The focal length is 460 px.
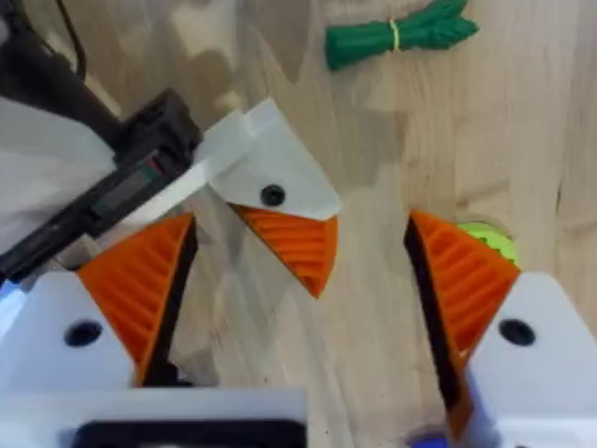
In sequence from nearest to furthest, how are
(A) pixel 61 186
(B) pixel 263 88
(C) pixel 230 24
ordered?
(A) pixel 61 186
(C) pixel 230 24
(B) pixel 263 88

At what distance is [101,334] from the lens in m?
0.114

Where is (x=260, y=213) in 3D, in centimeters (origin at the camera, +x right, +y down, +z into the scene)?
(-1.7, -0.5, 20.8)

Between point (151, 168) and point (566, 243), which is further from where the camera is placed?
point (566, 243)

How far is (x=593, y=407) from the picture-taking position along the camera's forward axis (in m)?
0.098

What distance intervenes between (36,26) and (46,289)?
26.5 cm

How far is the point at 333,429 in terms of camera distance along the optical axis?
55.7 centimetres

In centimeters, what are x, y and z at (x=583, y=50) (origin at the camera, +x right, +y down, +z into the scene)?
(21.5, -13.1, 34.6)

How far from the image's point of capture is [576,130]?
0.379 meters

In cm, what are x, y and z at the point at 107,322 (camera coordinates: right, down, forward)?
(-4.9, 2.5, 11.6)

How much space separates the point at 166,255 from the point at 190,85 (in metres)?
0.225

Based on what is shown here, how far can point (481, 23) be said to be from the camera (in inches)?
13.02

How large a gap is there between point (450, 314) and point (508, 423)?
0.035 metres

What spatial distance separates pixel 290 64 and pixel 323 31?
0.108ft

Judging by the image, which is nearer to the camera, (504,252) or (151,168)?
(151,168)

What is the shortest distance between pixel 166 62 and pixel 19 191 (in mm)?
223

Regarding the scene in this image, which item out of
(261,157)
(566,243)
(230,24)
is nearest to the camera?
(261,157)

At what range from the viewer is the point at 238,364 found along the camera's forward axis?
0.490 meters

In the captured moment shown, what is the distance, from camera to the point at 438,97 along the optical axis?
1.170ft

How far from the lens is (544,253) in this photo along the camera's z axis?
441 millimetres

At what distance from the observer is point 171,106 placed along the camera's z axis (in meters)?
0.186

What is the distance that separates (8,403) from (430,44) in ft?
1.032
